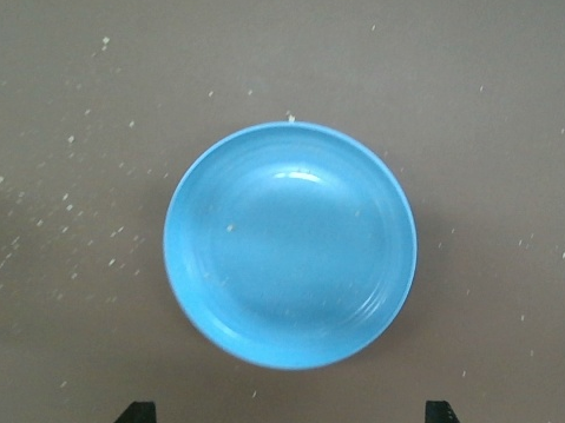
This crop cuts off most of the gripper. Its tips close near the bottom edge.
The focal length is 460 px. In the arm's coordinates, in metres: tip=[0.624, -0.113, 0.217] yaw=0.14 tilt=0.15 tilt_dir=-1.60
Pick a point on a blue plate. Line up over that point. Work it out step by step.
Blue plate: pixel (290, 260)
Spot straight below the gripper: (315, 252)
Gap right in the image ≈ -0.021 m
Gap up in the image ≈ -0.007 m
Image right, in the arm's axes = (cos(yaw), sin(yaw)) = (cos(0.14), sin(0.14)) = (0.990, 0.140)
Image up, in the arm's axes = (-sin(yaw), cos(yaw)) = (-0.140, 0.990)
Move = gap right * image right + gap up * image up = -0.021 * (0.990, 0.140) + (-0.007) * (-0.140, 0.990) = (-0.020, -0.010) m
Target = tip + move = (0.624, -0.113) + (-0.020, -0.010) = (0.604, -0.123) m
Length of the move = sqrt((-0.020)^2 + (-0.010)^2) = 0.022 m
Already lined up (within 0.02 m)? 0.022 >= 0.02, so no
